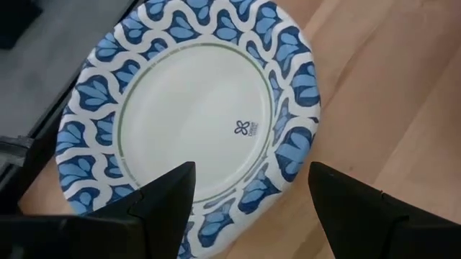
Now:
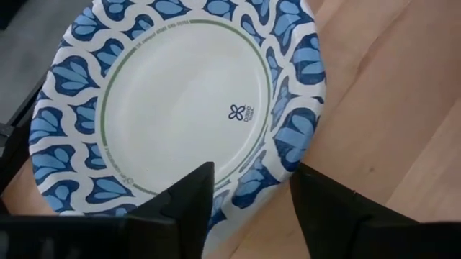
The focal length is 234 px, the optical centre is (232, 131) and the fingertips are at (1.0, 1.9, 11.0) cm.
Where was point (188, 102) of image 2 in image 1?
[198, 117]
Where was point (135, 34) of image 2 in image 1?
[151, 56]
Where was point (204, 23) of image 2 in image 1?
[213, 46]
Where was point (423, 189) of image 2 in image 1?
[394, 186]
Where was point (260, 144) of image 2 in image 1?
[263, 157]
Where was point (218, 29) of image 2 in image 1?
[225, 52]
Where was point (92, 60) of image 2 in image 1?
[112, 78]
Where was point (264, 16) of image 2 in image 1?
[267, 43]
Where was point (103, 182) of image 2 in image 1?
[120, 189]
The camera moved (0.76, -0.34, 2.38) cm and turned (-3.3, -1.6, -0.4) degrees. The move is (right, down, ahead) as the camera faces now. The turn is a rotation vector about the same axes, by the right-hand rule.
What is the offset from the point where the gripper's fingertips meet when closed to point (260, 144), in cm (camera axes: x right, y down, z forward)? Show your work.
Same point in image 1: (263, 157)
Lens distortion: small
With the camera's turn undone = (263, 157) rotated by (3.3, 1.6, 0.4) degrees = (269, 144)
Parallax in x = 269 − 260 = 9 px, too small to triangulate
Depth by eye ≈ 12.2 cm
Right of the camera = (x − centre x) × depth ÷ focal length = (260 − 232) × 12.2 ÷ 234 = 1.5 cm
Down from the camera = (y − centre y) × depth ÷ focal length = (144 − 131) × 12.2 ÷ 234 = 0.7 cm
From the fingertips = (right, down, depth) − fingertips = (1.5, 0.7, 12.2) − (1.0, 1.9, 11.0) = (0.5, -1.2, 1.2) cm
Is that point where the fingertips would close? no
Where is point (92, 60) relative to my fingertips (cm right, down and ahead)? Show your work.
Same point in image 1: (112, 78)
Lens distortion: small
With the camera's turn undone = (112, 78) rotated by (3.3, 1.6, 0.4) degrees = (119, 64)
Parallax in x = 119 − 92 = 27 px
Pixels from centre = 119 − 232 = -113 px
Depth = (focal length × move right − pixels from centre × move ahead) ÷ parallax = (234 × 0.76 − (-113) × 2.38) ÷ 27 = (177.84 − (-268.94)) ÷ 27 = 446.78 ÷ 27 = 16.5 cm
Right of the camera ≈ -10.0 cm
Down from the camera ≈ -5.1 cm
From the fingertips = (right, down, depth) − fingertips = (-10.0, -5.1, 16.5) − (1.0, 1.9, 11.0) = (-11.0, -7.0, 5.5) cm
Is that point where the fingertips would close? no
